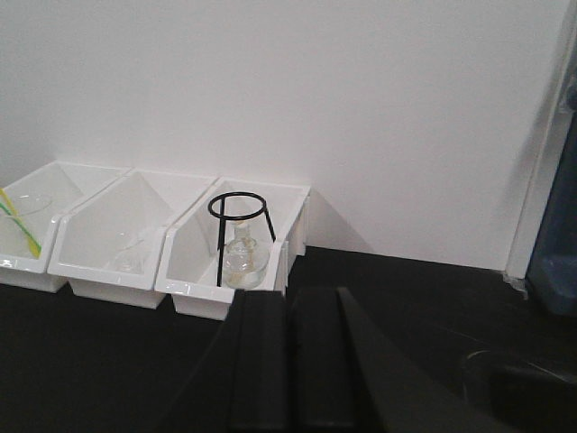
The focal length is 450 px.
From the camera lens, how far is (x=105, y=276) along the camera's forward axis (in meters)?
0.589

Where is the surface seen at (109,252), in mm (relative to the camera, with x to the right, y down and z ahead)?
(-277, 78, 697)

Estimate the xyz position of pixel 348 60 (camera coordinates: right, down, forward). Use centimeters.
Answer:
(8.3, -19.6, 62.5)

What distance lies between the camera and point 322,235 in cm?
75.7

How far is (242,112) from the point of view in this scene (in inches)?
27.31

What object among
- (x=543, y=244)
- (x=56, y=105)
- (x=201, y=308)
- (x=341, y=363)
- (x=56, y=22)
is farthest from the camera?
(x=56, y=105)

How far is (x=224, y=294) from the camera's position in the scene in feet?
1.814

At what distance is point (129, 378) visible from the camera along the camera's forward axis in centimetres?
51.4

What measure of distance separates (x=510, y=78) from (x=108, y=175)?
0.646 m

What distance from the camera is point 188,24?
65.5 centimetres

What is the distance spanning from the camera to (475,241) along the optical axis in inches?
27.36

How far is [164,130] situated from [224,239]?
0.811 ft

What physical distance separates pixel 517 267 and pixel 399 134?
0.881 ft

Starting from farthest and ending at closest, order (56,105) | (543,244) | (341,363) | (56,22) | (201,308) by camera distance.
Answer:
1. (56,105)
2. (56,22)
3. (543,244)
4. (201,308)
5. (341,363)

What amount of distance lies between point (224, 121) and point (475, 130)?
371 millimetres

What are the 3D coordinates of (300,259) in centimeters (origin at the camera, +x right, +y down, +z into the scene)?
(2.0, 9.4, 73.0)

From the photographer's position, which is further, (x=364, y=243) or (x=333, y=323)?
(x=364, y=243)

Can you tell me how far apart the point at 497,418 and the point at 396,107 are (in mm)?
402

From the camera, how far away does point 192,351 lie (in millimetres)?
550

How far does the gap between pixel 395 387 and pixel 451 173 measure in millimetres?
629

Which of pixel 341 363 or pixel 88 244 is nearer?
pixel 341 363

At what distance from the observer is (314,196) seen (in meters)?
0.727
